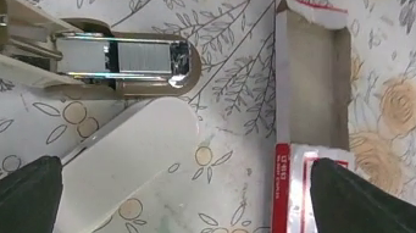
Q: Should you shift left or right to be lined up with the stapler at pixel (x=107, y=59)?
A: left
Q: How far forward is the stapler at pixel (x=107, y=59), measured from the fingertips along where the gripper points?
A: 5.0 centimetres
